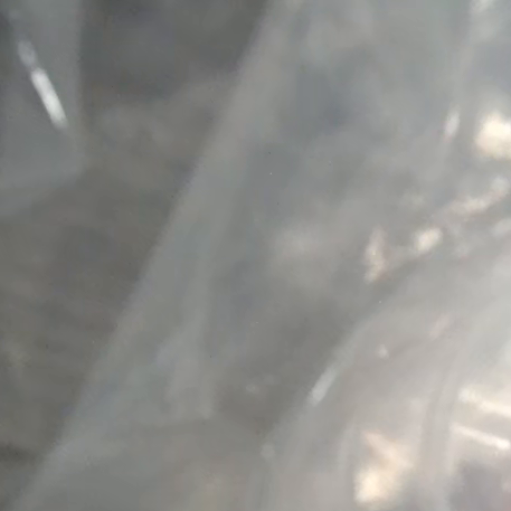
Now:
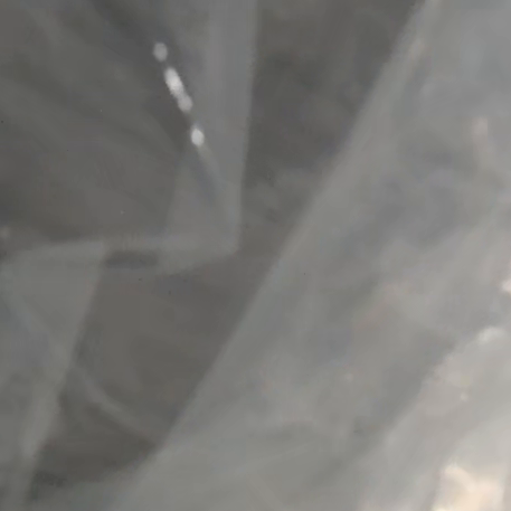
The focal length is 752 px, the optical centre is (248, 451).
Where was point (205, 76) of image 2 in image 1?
moved
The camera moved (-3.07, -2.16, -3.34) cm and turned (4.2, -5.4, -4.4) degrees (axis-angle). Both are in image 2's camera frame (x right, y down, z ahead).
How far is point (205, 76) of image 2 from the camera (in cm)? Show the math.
Same point in image 1: it moved, so can't triangulate
Estimated depth: about 6.4 cm
